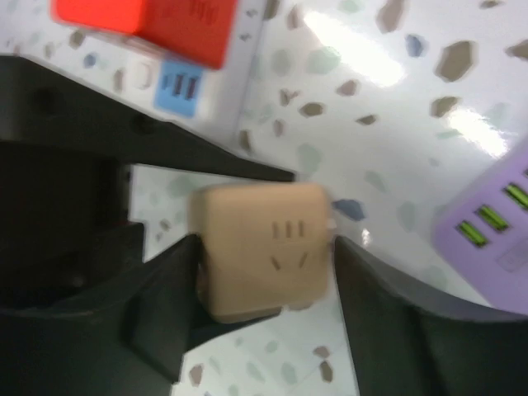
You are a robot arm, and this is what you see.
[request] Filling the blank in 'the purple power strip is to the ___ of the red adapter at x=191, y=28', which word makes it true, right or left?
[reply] Right
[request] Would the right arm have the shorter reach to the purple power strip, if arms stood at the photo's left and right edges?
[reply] Yes
